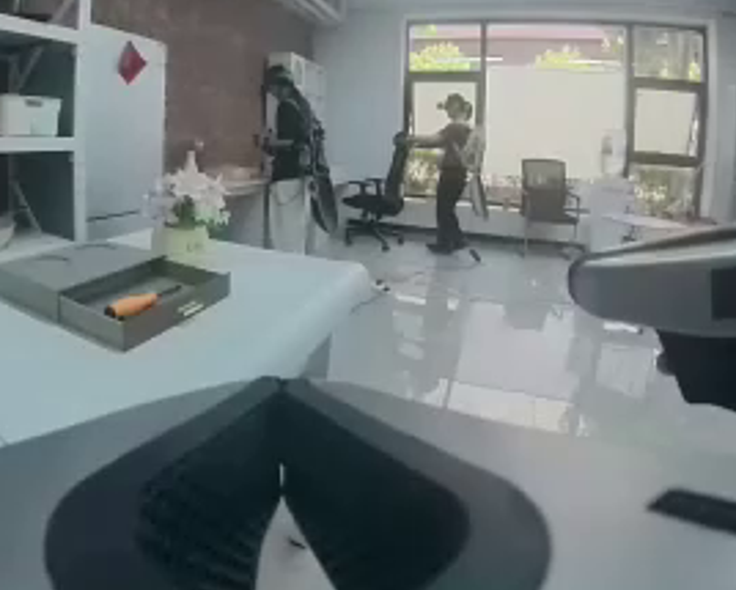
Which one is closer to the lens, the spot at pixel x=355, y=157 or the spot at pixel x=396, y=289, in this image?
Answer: the spot at pixel x=396, y=289
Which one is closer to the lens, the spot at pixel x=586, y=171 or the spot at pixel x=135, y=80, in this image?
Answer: the spot at pixel x=135, y=80
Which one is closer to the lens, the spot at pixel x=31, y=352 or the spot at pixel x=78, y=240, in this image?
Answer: the spot at pixel x=31, y=352
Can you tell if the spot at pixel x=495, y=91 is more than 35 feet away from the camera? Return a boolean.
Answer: false
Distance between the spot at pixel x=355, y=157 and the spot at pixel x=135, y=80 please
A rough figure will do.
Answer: 12 feet
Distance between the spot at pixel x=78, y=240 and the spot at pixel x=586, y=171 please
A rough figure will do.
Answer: 16 feet
